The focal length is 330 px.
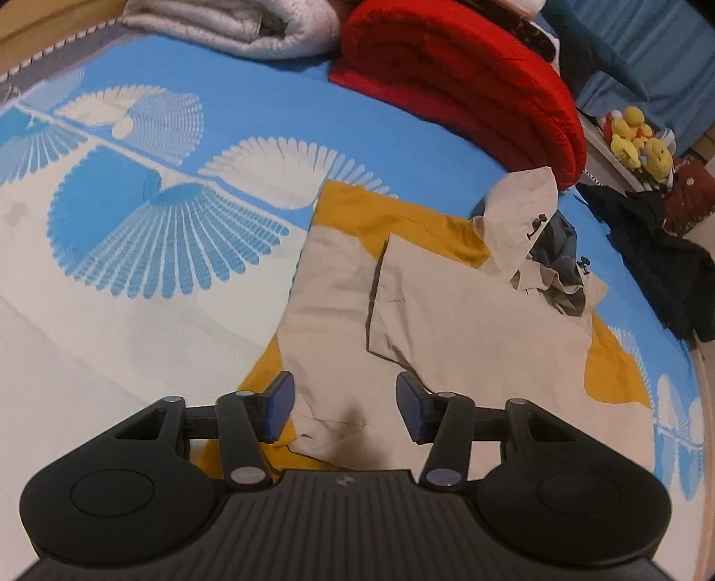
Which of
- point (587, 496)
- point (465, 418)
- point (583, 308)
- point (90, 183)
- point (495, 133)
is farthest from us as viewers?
point (495, 133)

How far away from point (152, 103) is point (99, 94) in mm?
116

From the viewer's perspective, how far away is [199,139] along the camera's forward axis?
0.34m

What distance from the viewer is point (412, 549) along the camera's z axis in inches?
1.60

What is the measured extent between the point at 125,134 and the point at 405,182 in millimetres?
383

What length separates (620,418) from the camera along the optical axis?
0.35 metres

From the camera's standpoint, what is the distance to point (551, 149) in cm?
51.3

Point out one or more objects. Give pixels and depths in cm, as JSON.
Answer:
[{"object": "folded red blanket", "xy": [469, 85], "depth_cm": 47.9}, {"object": "blue patterned bed", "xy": [134, 232], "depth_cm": 25.5}]

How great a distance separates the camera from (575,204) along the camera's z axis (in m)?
0.69

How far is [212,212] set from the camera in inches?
11.70

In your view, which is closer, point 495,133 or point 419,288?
point 419,288

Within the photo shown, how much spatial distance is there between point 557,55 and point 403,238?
2.101 ft

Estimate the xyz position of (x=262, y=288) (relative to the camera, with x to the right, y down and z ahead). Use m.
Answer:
(-0.074, -0.007, 0.277)

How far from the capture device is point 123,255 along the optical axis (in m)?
0.24

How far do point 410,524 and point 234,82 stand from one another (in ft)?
1.93

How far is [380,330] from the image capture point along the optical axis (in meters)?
0.27

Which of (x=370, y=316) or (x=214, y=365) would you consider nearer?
(x=214, y=365)

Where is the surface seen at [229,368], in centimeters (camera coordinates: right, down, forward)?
(-8.9, 5.3, 23.2)
